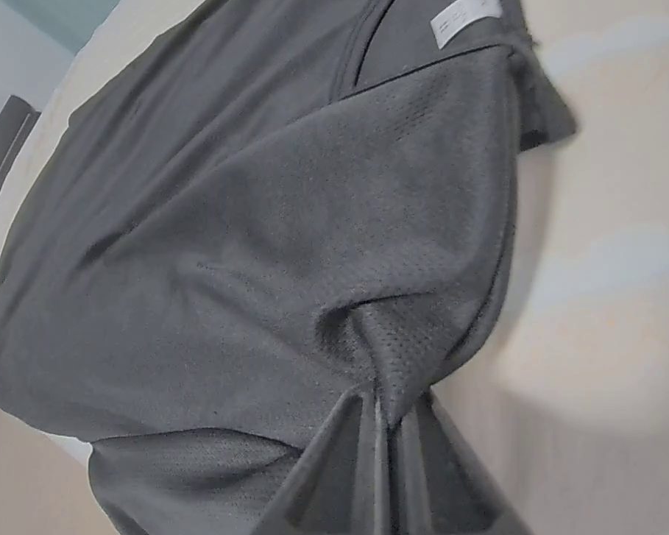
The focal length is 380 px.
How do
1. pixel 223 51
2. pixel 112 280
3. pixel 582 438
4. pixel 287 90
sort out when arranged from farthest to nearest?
pixel 223 51 → pixel 112 280 → pixel 287 90 → pixel 582 438

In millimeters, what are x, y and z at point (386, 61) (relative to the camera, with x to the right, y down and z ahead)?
(21, -86, 145)

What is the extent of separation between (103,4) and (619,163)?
2548 millimetres

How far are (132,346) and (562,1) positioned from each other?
9.91 inches

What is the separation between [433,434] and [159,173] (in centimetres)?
20.9

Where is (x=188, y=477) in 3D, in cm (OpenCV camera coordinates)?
(-6.0, 8.7, 14.7)

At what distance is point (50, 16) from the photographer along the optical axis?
1728mm

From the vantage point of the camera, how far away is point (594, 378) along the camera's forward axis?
8.1cm

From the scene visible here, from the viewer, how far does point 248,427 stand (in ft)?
0.443

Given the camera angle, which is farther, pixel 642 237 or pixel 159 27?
pixel 159 27

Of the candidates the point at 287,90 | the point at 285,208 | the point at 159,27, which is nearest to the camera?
the point at 285,208

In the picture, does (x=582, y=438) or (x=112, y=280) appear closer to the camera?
(x=582, y=438)

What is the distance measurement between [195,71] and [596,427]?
30.8cm

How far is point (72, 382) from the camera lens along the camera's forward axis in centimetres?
21.5

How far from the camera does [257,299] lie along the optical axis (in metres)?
0.140

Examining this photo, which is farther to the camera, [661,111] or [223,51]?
[223,51]

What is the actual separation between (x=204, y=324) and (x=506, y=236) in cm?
12.1

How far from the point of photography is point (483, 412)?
0.095 meters

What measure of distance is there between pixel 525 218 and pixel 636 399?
5.6 centimetres

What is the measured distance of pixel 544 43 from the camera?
0.110 meters

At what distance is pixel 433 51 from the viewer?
0.427 ft

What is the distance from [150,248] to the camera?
197 mm

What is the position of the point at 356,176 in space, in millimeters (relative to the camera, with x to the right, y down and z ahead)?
(7, -29, 123)
